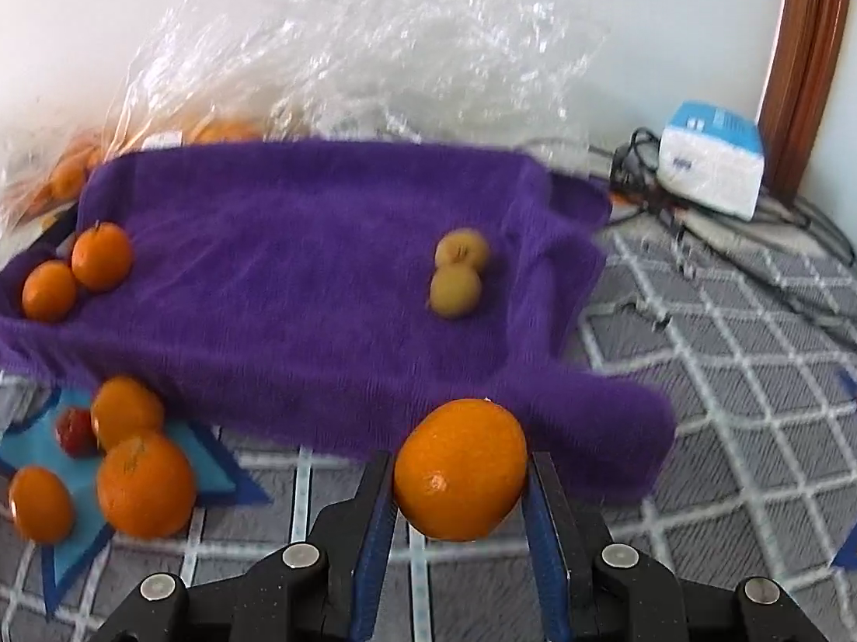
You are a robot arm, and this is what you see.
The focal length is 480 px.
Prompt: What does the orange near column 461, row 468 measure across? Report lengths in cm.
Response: 2.9 centimetres

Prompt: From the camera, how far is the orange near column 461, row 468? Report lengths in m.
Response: 0.101 metres

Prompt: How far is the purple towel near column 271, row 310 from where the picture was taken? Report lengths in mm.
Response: 227 millimetres

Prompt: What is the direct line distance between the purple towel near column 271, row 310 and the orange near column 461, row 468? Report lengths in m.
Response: 0.164 metres

